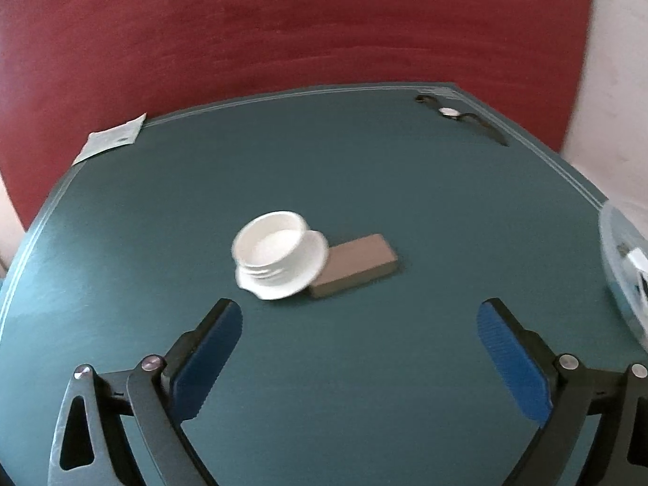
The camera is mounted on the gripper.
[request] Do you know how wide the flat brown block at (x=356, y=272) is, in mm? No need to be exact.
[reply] 31mm.
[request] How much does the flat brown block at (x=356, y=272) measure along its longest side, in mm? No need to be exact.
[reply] 53mm.
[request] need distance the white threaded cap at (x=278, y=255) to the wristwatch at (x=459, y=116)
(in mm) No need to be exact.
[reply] 350mm.
